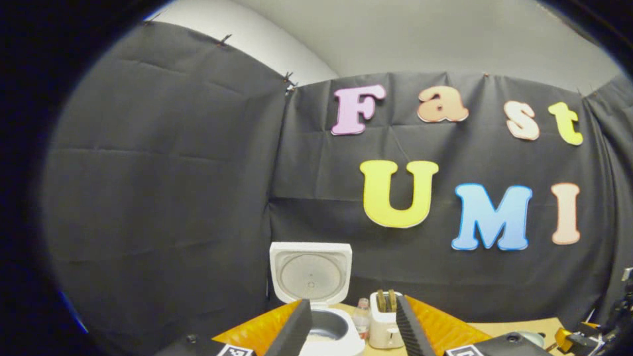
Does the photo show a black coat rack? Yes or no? No.
Quick one: depth of the white rice cooker? Use centimetres. 34
Pixel 245,197 is how far from the camera? Use centimetres. 109
At what distance from the camera does pixel 501,314 appear? Use centimetres. 49
